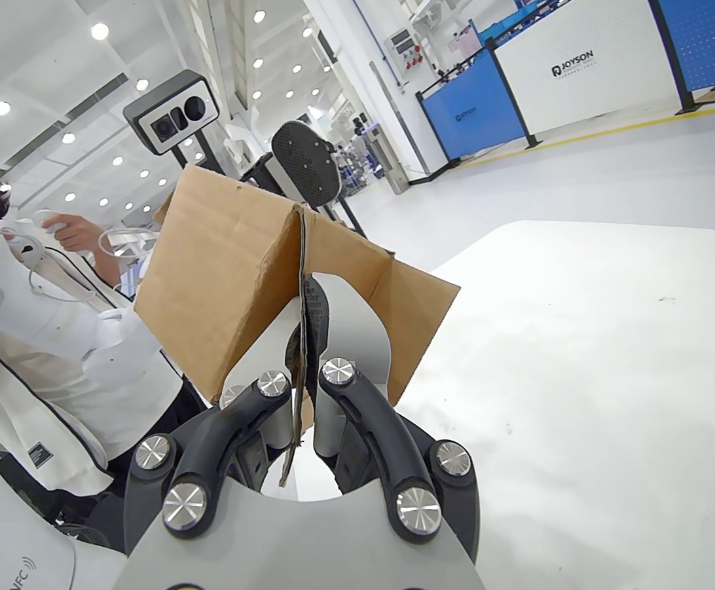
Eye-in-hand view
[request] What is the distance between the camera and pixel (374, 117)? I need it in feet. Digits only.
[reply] 14
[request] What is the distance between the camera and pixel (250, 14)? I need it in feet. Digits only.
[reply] 13
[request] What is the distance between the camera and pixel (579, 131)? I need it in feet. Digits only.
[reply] 10
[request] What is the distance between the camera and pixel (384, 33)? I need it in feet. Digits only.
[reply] 12
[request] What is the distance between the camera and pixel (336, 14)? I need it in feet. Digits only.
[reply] 11
